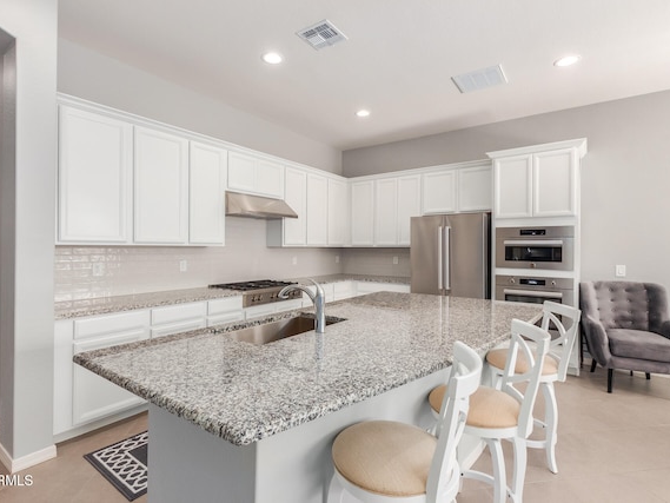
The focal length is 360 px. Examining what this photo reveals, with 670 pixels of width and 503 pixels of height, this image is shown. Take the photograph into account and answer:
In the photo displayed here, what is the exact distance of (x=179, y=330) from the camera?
2.94m

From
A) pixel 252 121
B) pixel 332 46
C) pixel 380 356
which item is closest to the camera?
pixel 380 356

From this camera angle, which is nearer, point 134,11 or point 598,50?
point 134,11

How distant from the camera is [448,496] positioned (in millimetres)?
1089

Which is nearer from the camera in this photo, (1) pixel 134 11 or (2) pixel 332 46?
(1) pixel 134 11

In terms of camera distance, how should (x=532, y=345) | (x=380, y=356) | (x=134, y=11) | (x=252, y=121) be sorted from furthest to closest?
(x=252, y=121)
(x=532, y=345)
(x=134, y=11)
(x=380, y=356)

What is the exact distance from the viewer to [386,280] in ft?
16.4

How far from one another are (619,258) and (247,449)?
4604 millimetres

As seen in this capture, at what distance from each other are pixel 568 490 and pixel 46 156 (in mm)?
3698

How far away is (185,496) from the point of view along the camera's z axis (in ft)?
4.13

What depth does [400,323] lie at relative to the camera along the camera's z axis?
198 cm

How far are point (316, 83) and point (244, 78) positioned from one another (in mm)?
701

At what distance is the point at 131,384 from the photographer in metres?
1.05

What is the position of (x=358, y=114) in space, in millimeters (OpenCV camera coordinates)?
(287, -1684, 4411)

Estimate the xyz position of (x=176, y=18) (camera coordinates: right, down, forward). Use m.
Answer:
(-1.14, -1.67, 2.52)

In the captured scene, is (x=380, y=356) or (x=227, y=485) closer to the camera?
(x=227, y=485)

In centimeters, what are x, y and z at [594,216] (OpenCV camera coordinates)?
(298, -41, 419)

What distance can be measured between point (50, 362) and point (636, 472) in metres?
3.70

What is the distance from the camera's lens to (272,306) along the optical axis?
3.80 m

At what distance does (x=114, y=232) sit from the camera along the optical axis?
2.79m

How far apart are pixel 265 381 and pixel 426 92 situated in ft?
11.7

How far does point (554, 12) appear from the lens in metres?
2.48

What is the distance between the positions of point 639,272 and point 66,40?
592 cm
